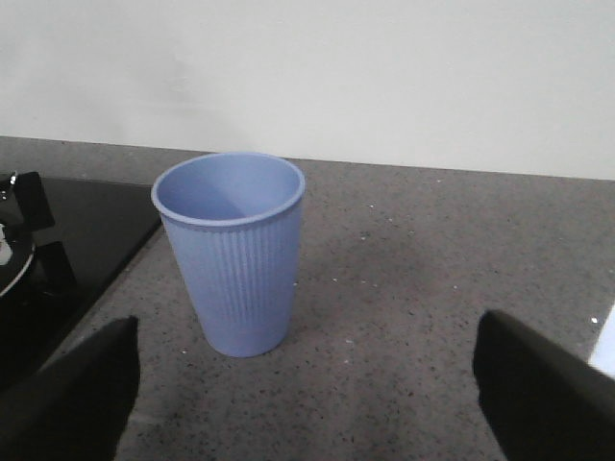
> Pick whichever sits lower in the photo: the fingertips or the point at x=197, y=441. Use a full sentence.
In the photo, the point at x=197, y=441 appears lower than the fingertips.
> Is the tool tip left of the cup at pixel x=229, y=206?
No.
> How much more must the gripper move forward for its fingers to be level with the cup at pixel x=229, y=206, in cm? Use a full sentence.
Looking down the gripper's axis, the fingertips are behind the cup at pixel x=229, y=206 by 18.1 cm.
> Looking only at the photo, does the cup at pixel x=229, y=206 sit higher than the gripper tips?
Yes.
